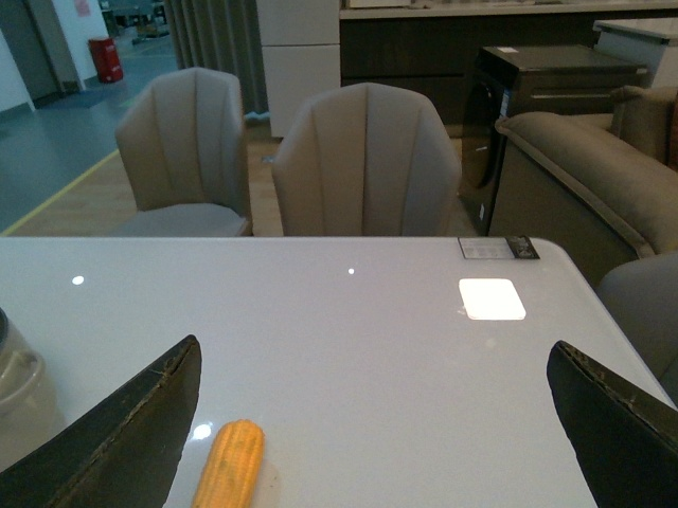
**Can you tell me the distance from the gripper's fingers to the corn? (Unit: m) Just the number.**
0.335

